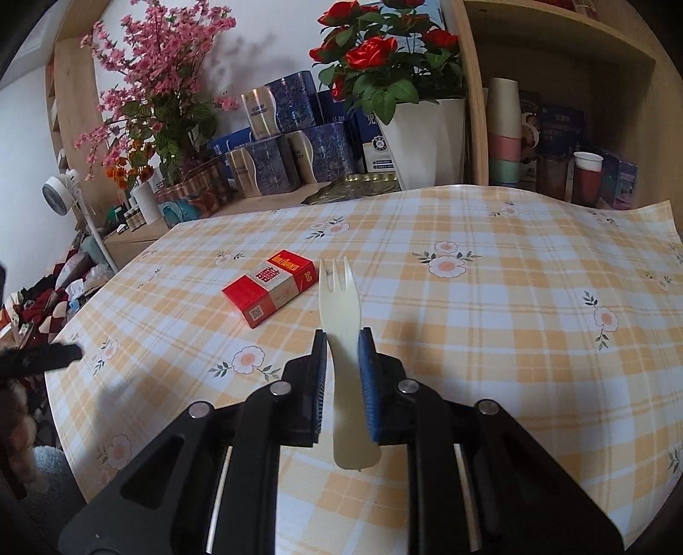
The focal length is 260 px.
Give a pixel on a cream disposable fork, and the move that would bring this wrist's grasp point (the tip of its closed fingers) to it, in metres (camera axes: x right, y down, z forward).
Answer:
(339, 299), offset (-0.002, -0.023, 0.013)

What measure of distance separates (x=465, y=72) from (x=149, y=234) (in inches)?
44.75

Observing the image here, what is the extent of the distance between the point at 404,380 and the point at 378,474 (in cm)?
8.4

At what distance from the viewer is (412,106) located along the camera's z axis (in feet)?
1.098

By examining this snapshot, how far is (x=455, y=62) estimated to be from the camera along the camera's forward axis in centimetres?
28.8

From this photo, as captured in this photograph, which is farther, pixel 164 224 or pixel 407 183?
pixel 164 224

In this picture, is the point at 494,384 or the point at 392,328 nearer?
the point at 494,384

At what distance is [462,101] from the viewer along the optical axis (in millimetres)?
342

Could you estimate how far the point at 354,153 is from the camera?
0.655 meters

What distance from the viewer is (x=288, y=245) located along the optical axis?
1.193 ft

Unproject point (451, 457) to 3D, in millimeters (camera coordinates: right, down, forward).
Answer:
(27, 44, 48)

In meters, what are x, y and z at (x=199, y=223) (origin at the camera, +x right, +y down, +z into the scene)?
(-0.359, -0.128, 0.587)

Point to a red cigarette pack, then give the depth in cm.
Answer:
(270, 293), 24.1 cm

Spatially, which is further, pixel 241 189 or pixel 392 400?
pixel 241 189

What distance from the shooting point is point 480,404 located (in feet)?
0.222

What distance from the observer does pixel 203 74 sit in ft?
2.422

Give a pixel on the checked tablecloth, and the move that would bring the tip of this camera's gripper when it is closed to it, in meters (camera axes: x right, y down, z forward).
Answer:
[491,319], offset (0.120, 0.001, 0.057)

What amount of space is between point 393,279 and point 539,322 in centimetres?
14.6

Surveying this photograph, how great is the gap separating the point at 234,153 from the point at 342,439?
81.5cm

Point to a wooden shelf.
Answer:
(569,74)

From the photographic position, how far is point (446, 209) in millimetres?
360
